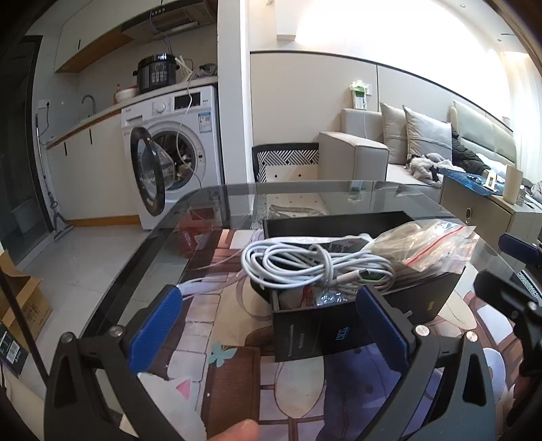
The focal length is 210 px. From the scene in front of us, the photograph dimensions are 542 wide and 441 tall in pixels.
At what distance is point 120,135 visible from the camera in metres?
1.017

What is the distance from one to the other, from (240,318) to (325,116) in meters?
1.604

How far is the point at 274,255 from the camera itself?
0.151m

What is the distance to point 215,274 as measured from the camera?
25.0 cm

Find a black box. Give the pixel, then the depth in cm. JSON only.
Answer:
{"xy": [423, 299], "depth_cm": 12.8}

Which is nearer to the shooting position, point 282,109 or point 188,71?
point 188,71

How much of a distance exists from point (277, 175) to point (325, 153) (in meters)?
0.455

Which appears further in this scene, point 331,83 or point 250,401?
point 331,83

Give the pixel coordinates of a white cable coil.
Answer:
(315, 265)

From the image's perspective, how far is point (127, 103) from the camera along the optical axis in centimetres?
89.0

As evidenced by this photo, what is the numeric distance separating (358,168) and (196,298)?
0.875 m

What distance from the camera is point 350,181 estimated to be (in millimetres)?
574

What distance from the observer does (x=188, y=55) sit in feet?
3.588

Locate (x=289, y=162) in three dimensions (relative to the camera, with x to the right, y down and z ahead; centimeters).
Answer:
(15.6, -49.4, 158.7)

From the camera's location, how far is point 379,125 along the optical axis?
1289 mm

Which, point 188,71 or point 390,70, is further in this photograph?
point 390,70

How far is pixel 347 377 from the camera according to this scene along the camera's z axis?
127mm

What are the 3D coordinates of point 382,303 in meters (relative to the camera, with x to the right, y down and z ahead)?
(0.054, 0.038, 0.085)

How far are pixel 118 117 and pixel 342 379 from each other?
5.134 feet
